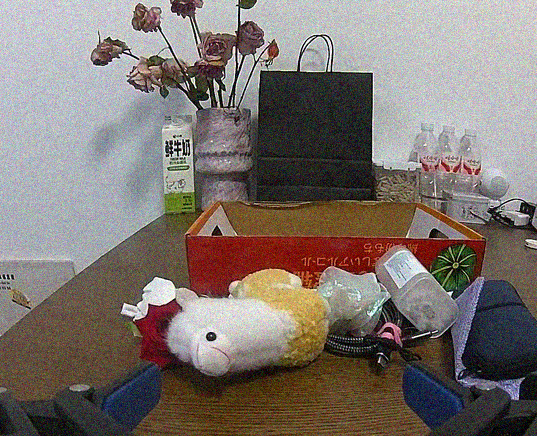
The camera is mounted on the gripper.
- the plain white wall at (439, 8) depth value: 83 centimeters
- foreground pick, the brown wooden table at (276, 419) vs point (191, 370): the brown wooden table at (276, 419)
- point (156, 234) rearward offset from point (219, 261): 30 centimeters
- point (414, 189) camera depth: 83 centimeters
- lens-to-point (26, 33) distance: 91 centimeters
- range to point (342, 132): 81 centimeters
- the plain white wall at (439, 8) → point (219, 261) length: 91 centimeters
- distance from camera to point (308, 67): 89 centimeters
